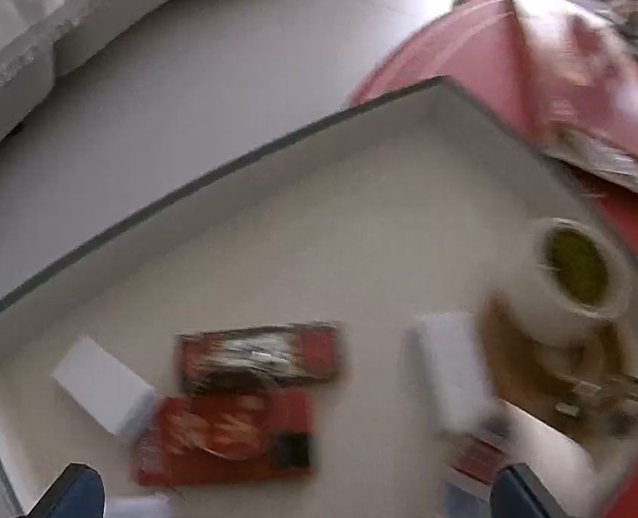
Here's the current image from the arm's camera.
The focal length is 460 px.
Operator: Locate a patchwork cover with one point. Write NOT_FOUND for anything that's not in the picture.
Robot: NOT_FOUND
Operator: distance from camera to the blurred white carton @ (455, 370)? Write NOT_FOUND for anything that's not in the picture.
Robot: about 17.8 cm
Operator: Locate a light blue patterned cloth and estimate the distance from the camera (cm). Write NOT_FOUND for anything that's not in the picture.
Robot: NOT_FOUND
Operator: Give a pixel on a shallow white tray, and its distance along the optical axis in cm. Write NOT_FOUND for anything that's not in the picture.
Robot: (158, 208), 19.0 cm
